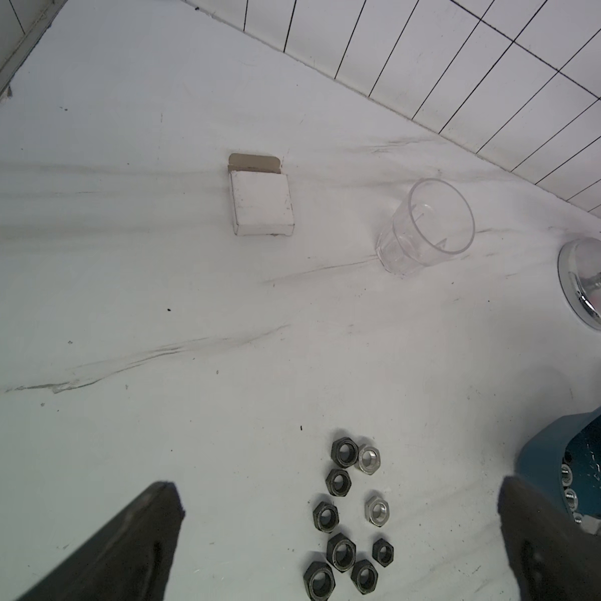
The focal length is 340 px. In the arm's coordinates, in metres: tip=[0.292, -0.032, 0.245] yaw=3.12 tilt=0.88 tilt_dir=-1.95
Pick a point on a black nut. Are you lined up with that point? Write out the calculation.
Black nut: at (317, 581)
Where the gripper would land if lowered straight down: (224, 449)
Offset right in the image: about 0.087 m
Offset up in the image: about -0.101 m
Image right, in the arm's axes = (cos(yaw), sin(yaw)) = (cos(3.12), sin(3.12)) = (-1.000, 0.022)
Image up, in the arm's axes = (-sin(yaw), cos(yaw)) = (-0.022, -1.000)
Move = offset right * image right + offset up * image up = 0.087 * (-1.000, 0.022) + (-0.101) * (-0.022, -1.000) = (-0.085, 0.103) m
Goal = tip + move = (0.292, -0.032) + (-0.085, 0.103) = (0.207, 0.071) m
Distance to move = sqrt((-0.085)^2 + 0.103^2) = 0.134 m
Lined up (within 0.02 m)? 0.134 >= 0.02, so no
